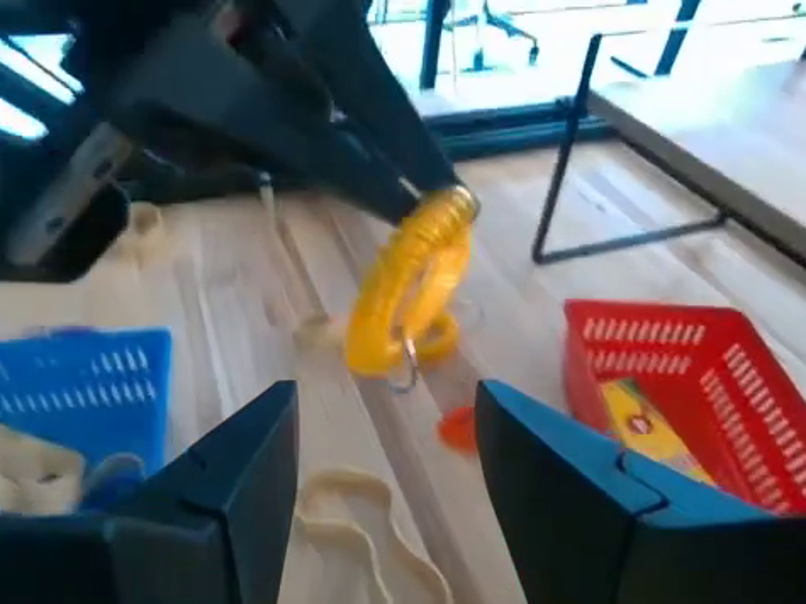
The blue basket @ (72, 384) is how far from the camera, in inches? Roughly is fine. 13
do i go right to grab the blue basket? No.
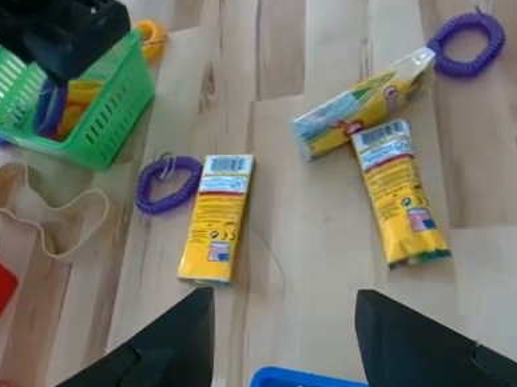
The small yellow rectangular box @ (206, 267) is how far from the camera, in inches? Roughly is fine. 11
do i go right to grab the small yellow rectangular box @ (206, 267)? No.
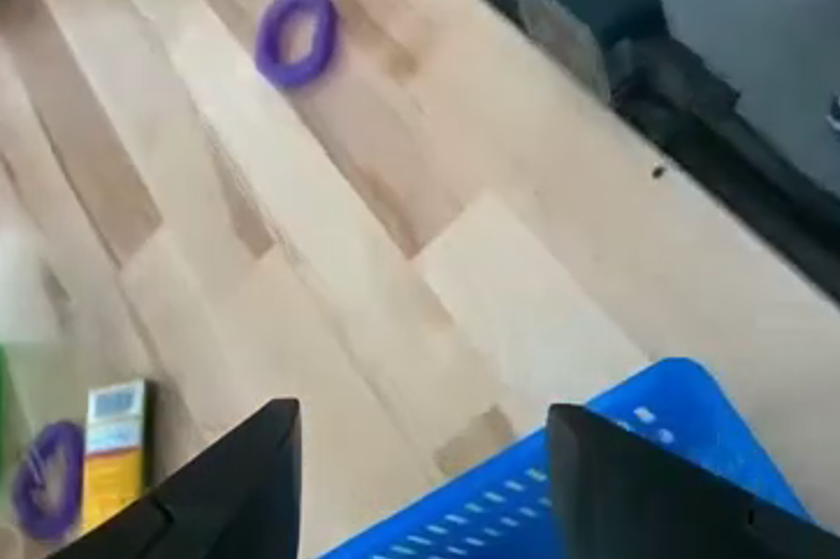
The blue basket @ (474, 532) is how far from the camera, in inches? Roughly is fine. 10
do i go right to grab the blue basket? Yes.
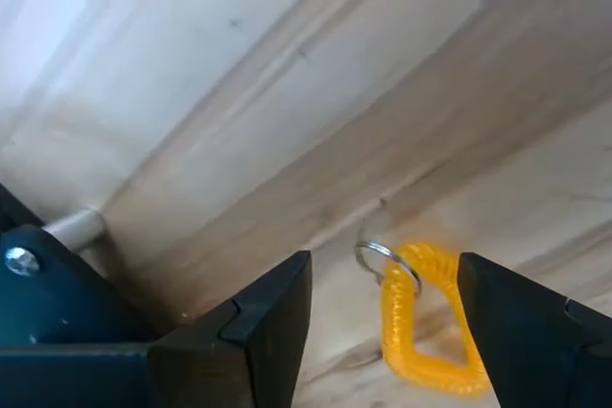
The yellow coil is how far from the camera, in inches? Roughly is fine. 5
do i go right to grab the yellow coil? Yes.
